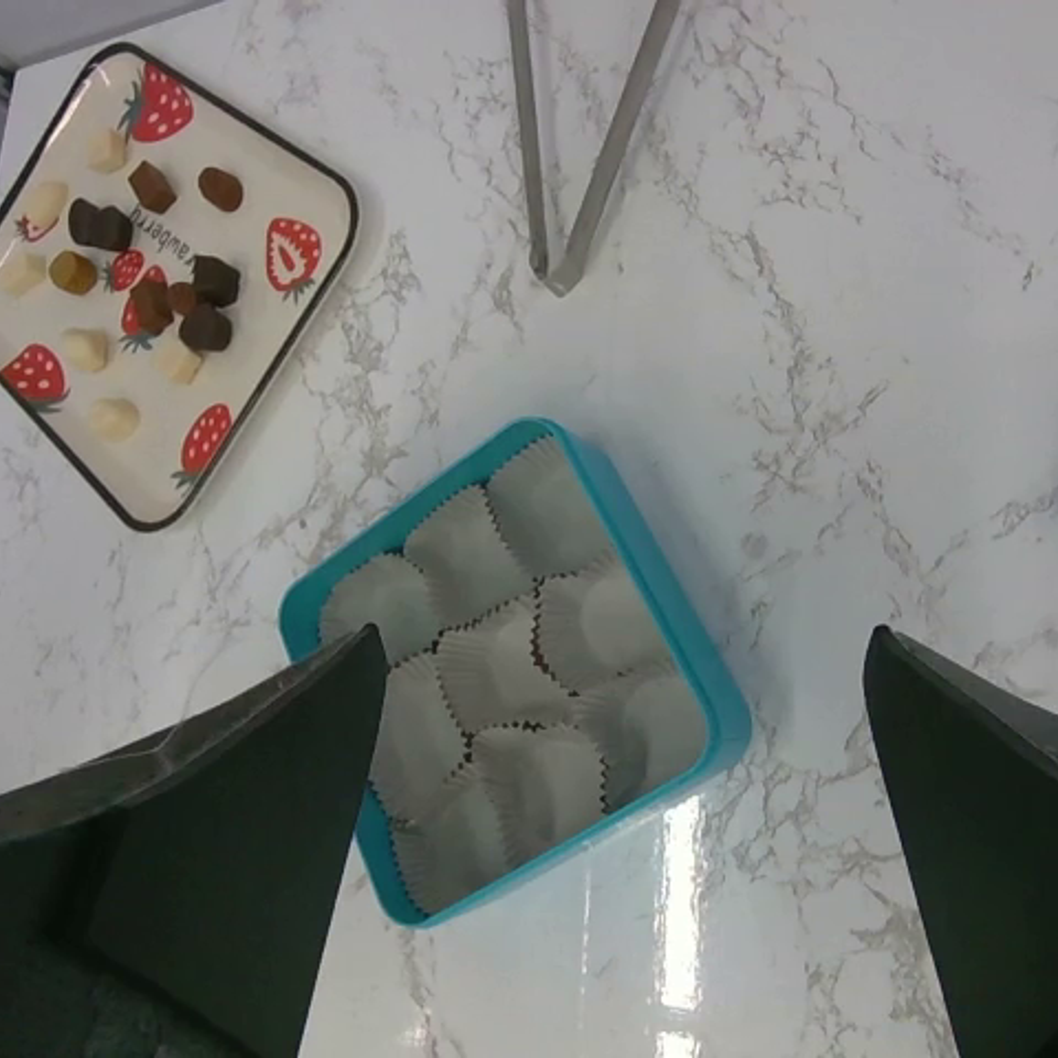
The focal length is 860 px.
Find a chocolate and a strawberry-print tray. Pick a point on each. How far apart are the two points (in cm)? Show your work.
Chocolate: at (153, 188), depth ≈ 61.3 cm
Strawberry-print tray: at (283, 309), depth ≈ 55.7 cm
Offset across the image ≈ 15.6 cm
Depth offset = 61.3 - 55.7 = 5.6 cm
Total distance = √(offset across the image² + depth offset²) = √(15.6² + 5.6²) = 16.6 cm
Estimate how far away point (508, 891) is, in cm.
41.2
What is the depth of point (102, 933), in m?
0.07
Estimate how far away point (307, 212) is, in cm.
56.5
